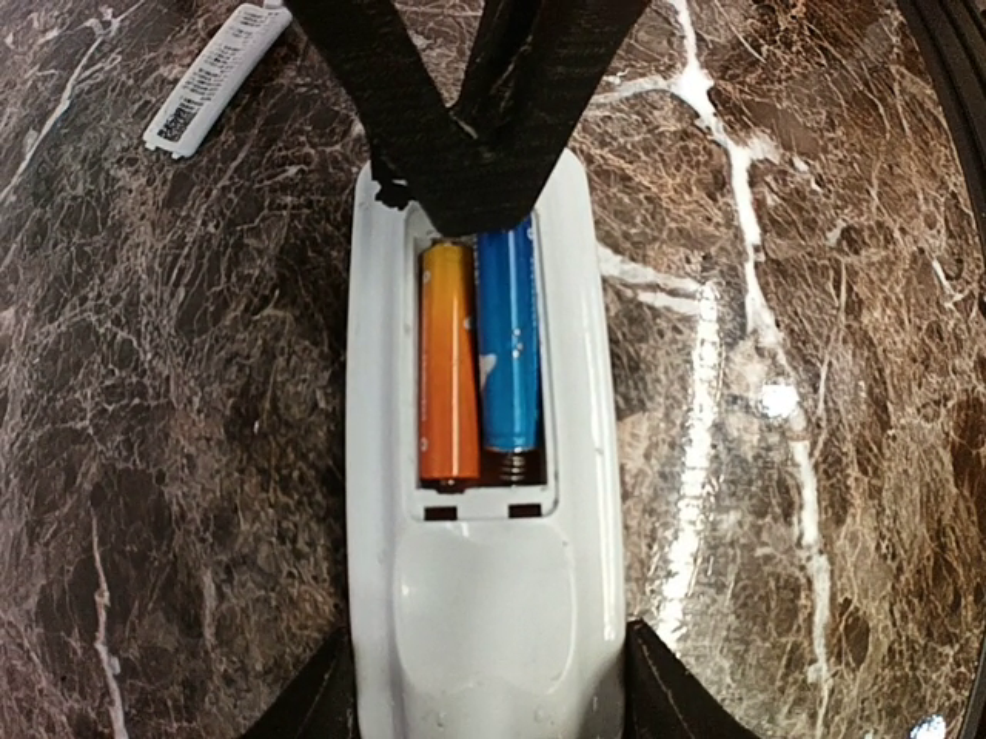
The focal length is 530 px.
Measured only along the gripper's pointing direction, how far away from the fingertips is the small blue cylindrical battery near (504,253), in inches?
About 1.1 inches.
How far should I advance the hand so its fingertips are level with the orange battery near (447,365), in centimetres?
Something like 1.9 centimetres.
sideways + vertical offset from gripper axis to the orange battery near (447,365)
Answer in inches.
Move the gripper 0.3 inches left and 2.0 inches up.
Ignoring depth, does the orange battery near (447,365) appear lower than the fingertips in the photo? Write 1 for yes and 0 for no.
0.
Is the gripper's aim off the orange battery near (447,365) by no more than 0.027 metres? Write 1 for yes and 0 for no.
0
